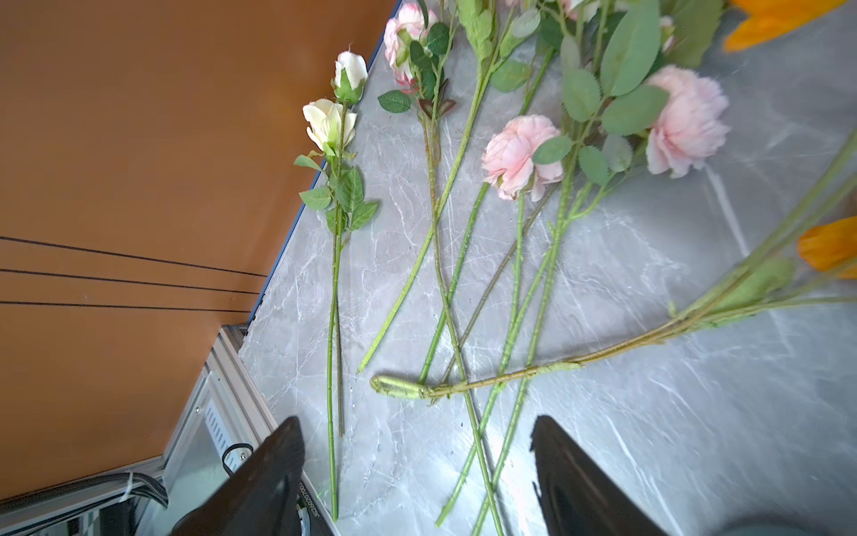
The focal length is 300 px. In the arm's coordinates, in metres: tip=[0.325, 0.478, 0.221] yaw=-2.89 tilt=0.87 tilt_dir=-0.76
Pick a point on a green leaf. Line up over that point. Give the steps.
Green leaf: pixel (632, 112)
Spot straight below the gripper: (537, 369)
Gap right in the image ≈ 0.089 m
Gap up in the image ≈ 0.168 m
Image right, in the arm's axes = (cos(yaw), sin(yaw)) = (cos(-2.89), sin(-2.89)) = (-0.969, -0.249)
Image up, in the arm's axes = (-sin(yaw), cos(yaw)) = (0.249, -0.969)
Move = gap right × image right + gap up × image up = 0.089 × (-0.969, -0.249) + 0.168 × (0.249, -0.969) = (-0.044, -0.185) m
New position = tip + move = (0.325, 0.478) + (-0.044, -0.185) = (0.281, 0.293) m
Length of the move = √((-0.044)² + (-0.185)²) = 0.190 m
Lined up before the move (within 0.02 m)? 0.190 ≥ 0.02, so no
